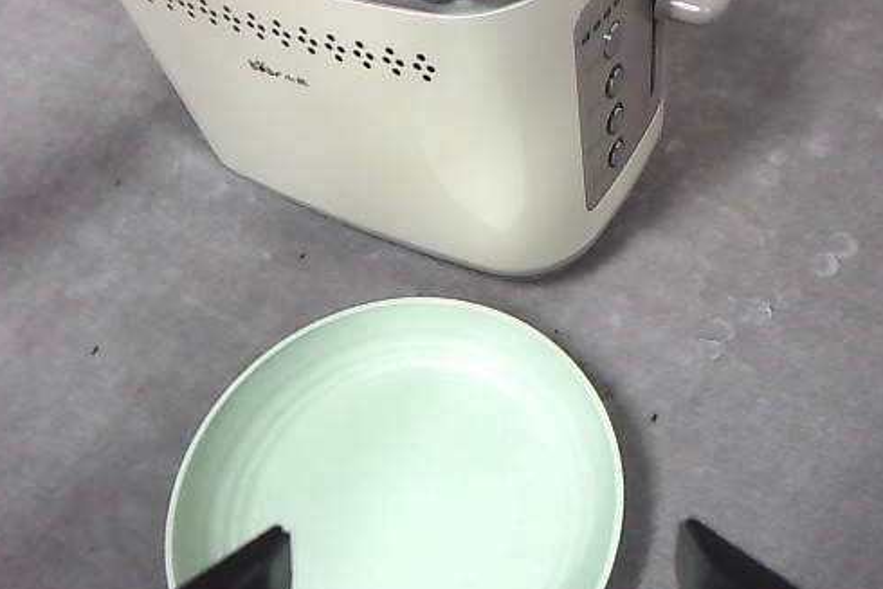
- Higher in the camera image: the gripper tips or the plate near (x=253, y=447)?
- the plate near (x=253, y=447)
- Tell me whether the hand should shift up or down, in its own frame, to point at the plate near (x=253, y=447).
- down
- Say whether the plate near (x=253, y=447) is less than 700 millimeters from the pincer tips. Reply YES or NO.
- YES
